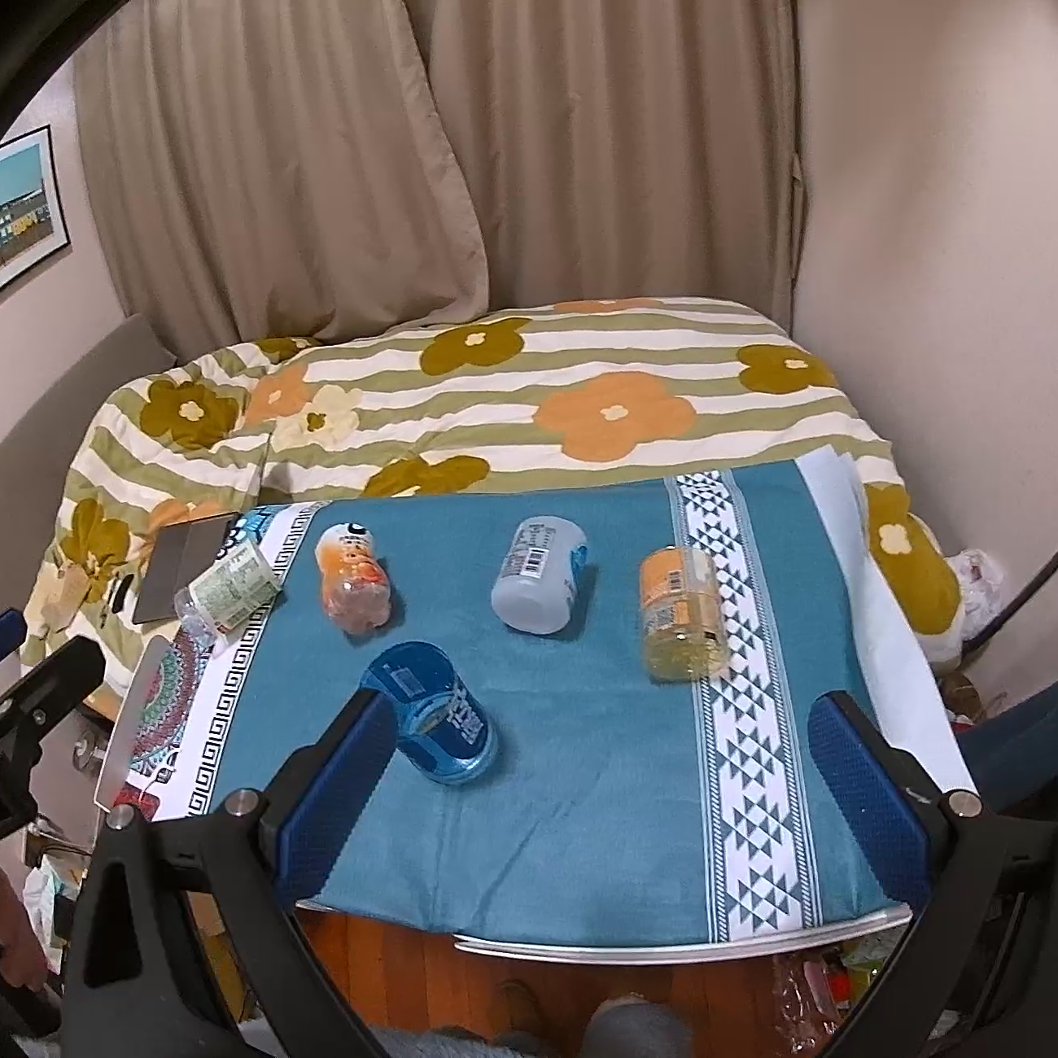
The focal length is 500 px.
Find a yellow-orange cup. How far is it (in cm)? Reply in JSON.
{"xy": [680, 615], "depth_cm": 35.4}
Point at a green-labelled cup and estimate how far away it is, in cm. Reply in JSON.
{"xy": [227, 591], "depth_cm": 40.8}
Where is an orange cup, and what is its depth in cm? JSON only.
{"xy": [355, 583], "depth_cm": 40.1}
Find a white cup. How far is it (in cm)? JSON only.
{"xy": [538, 574], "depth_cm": 38.7}
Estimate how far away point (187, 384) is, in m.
1.125
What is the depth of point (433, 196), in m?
1.073
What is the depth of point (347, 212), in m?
1.147
